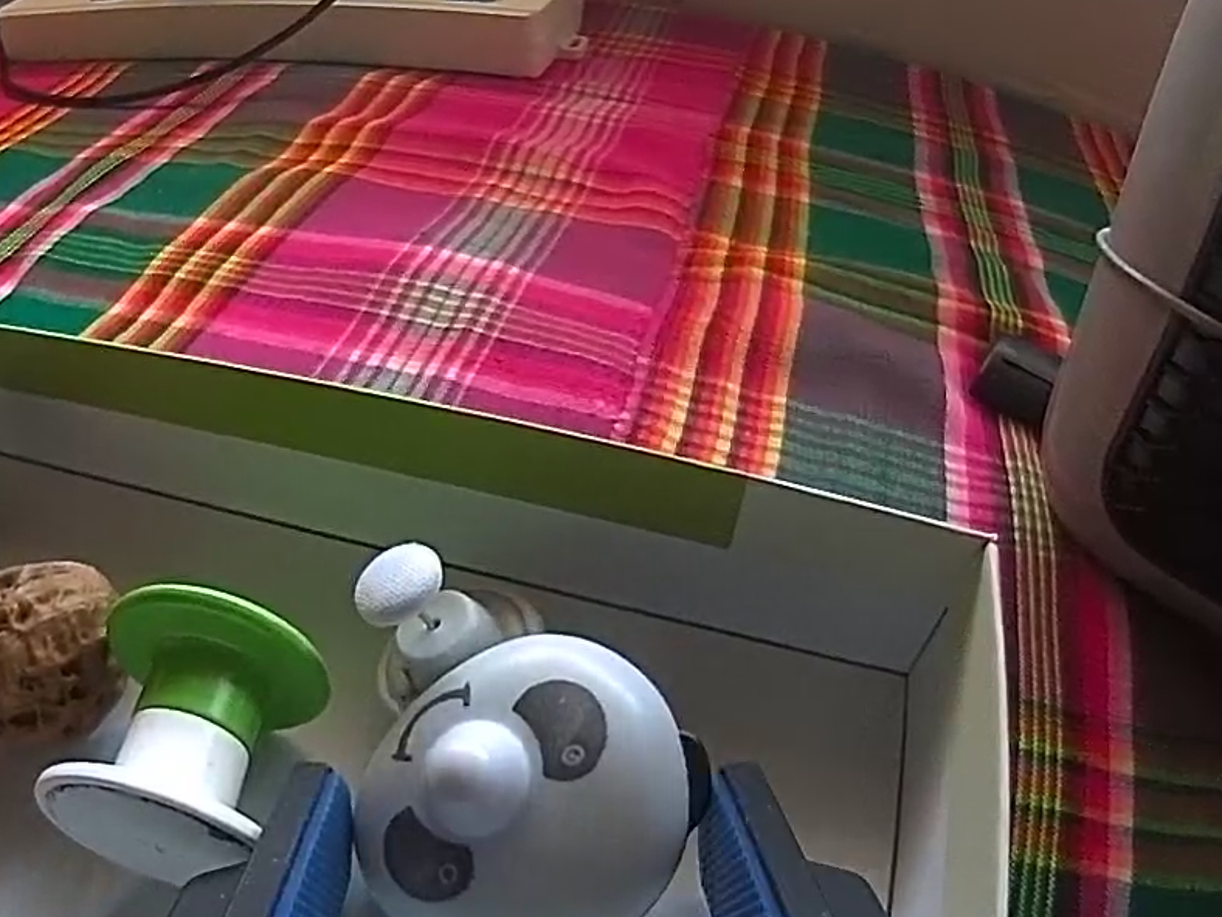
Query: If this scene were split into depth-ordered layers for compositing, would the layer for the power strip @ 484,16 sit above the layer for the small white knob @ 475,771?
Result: no
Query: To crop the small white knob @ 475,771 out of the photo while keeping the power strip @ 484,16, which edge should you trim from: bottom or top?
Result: bottom
